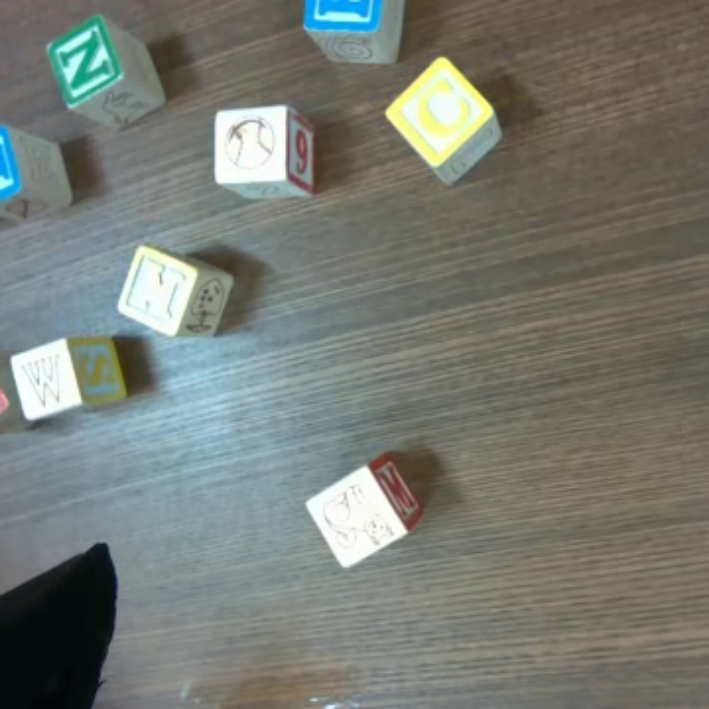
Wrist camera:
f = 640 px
Measured sideways from the fingers, the position of the pale wooden cube located at [264, 136] is 6.3 centimetres to the left.
In the pointing direction, the distance still to close between the jaws and the pale wooden cube located at [264, 136] is 18.7 centimetres.
